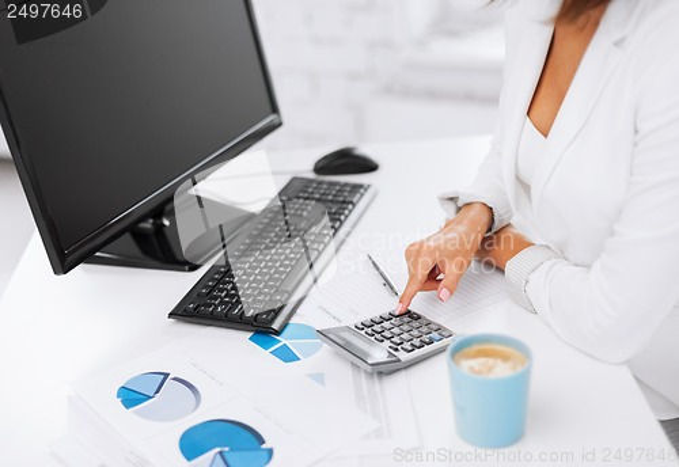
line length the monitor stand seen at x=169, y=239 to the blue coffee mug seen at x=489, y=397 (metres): 0.6
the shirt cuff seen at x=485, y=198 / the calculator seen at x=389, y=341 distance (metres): 0.3
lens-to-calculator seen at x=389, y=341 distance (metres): 1.3
